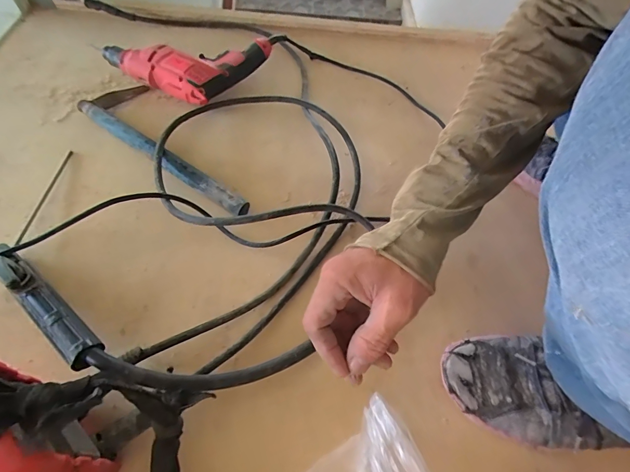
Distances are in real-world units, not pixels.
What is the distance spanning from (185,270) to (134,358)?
122mm

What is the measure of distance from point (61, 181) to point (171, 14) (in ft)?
1.484

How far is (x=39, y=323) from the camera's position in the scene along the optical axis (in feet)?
1.192

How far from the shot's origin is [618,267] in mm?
106

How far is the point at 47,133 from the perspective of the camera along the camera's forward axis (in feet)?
1.879

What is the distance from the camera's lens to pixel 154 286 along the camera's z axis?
17.47 inches

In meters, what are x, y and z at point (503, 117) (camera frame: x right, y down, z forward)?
(0.152, -0.096, 0.298)

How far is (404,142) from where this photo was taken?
0.617m

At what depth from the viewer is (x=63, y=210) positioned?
0.507 meters

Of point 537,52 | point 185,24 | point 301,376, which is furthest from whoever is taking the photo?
point 185,24

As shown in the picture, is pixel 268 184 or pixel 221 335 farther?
pixel 268 184

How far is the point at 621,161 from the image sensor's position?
10.3cm

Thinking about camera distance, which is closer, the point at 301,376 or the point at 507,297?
the point at 301,376

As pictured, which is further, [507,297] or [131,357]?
[507,297]

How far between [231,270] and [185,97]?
320mm

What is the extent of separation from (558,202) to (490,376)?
0.298m

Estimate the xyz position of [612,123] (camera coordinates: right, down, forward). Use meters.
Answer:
(0.087, -0.033, 0.108)

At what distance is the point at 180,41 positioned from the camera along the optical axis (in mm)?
766

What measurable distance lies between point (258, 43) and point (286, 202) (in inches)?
12.72

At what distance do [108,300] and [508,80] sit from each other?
465mm

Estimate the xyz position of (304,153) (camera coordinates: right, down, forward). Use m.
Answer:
(-0.016, -0.132, 0.588)

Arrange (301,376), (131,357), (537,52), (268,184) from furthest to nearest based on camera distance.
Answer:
(268,184)
(301,376)
(131,357)
(537,52)

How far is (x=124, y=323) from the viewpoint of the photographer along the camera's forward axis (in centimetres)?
42.2
